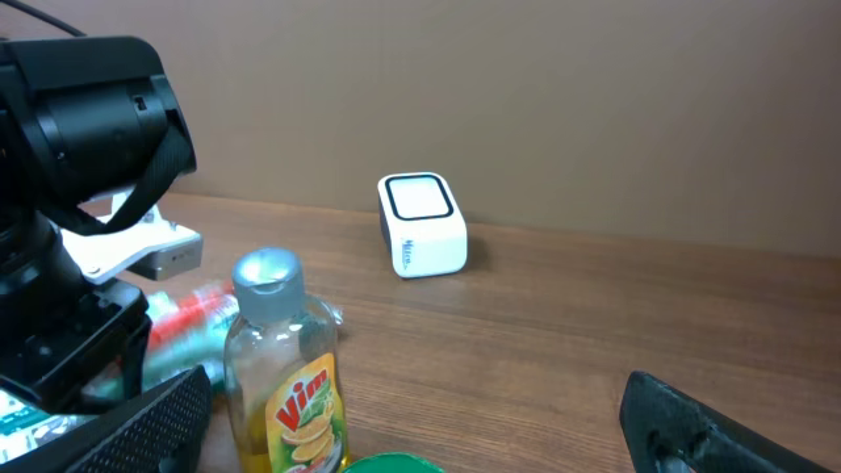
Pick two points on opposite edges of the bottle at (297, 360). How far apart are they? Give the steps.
True size: about 5.3 cm
Edge pixels: (225, 368), (336, 356)
Size in the image = sqrt((336 - 225)^2 + (368 - 356)^2) = 112 px
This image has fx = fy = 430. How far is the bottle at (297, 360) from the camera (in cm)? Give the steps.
Distance = focal length * true size / size in the image = 430 * 5.3 / 112 = 20.3 cm
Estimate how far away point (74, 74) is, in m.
0.17
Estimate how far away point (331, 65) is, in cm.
58.6
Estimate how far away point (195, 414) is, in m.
0.09
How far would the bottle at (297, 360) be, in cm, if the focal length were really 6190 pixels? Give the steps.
Distance = focal length * true size / size in the image = 6190 * 5.3 / 112 = 292.9 cm
